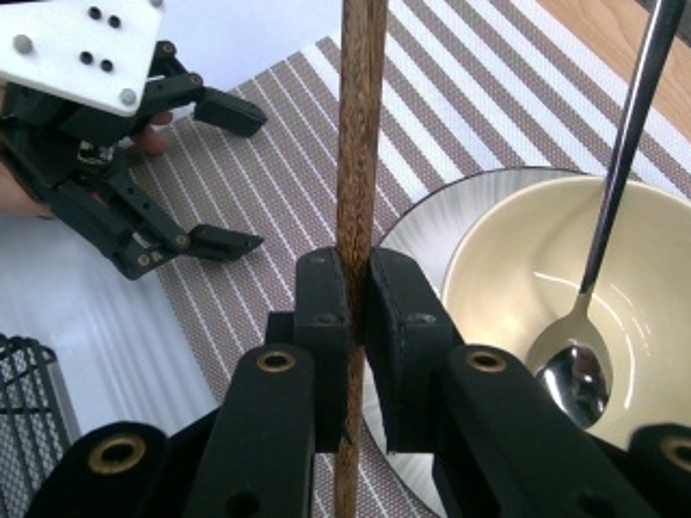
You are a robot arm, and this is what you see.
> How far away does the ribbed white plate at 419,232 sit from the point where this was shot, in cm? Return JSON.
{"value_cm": 24.9}
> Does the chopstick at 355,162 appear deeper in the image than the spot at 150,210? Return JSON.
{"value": false}
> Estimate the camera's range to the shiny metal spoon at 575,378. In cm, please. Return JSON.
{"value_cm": 19.7}
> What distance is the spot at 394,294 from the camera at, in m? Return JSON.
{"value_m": 0.083}
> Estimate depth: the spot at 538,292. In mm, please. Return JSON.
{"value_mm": 237}
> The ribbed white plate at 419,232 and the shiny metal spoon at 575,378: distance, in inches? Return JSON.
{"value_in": 3.9}
